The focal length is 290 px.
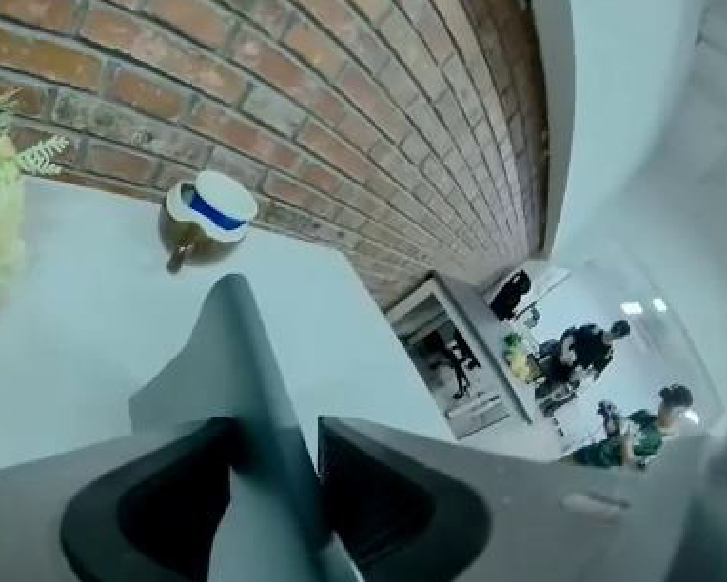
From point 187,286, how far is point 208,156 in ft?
0.86

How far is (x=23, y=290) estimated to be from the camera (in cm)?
11.8

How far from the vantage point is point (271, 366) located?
10.3cm

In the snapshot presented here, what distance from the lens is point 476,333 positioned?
1.35m

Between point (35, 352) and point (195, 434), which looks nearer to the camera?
point (195, 434)

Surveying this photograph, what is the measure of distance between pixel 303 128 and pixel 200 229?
1.060ft

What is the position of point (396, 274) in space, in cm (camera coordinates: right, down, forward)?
(14.4, -6.9, 127.5)

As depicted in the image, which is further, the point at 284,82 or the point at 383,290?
the point at 383,290

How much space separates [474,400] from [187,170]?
275.2 cm

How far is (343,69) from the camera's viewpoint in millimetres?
407

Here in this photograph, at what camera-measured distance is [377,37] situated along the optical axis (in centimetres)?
39.0

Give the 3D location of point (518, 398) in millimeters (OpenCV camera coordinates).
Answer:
(689, 458, 1227)

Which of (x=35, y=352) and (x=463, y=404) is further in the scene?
(x=463, y=404)

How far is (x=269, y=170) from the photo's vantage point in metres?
0.49

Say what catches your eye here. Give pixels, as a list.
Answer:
- notebook (244, 350)

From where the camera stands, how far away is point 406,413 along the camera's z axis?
43.7 centimetres

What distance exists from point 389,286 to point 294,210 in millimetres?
785

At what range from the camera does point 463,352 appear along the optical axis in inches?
114.03
